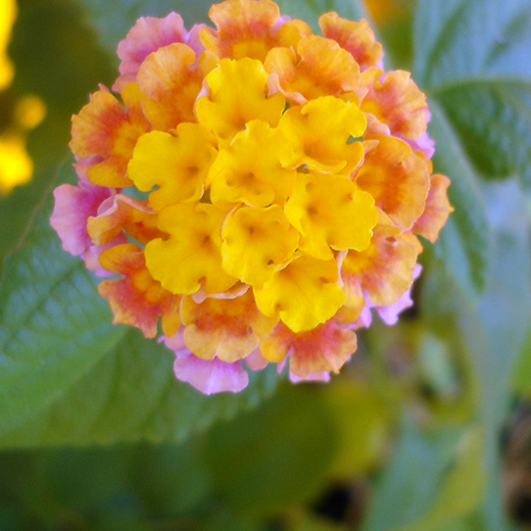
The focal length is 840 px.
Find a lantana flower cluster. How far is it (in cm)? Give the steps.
Location: (253, 189)
Endpoints: (237, 388), (267, 0)
Size in the image = sqrt((267 - 237)**2 + (388 - 0)**2) = 389 px
Physical size ~ 3.1 cm
Distance = focal length * physical size / size in the image = 840 * 3.1 / 389 = 6.7 cm
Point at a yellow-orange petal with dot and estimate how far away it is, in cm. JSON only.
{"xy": [107, 137], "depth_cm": 6.7}
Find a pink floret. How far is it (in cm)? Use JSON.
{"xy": [78, 217], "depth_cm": 6.7}
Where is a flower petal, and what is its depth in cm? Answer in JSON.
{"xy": [311, 350], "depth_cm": 6.9}
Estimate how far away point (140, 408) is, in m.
0.076
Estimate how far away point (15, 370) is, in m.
0.066
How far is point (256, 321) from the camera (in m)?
0.067
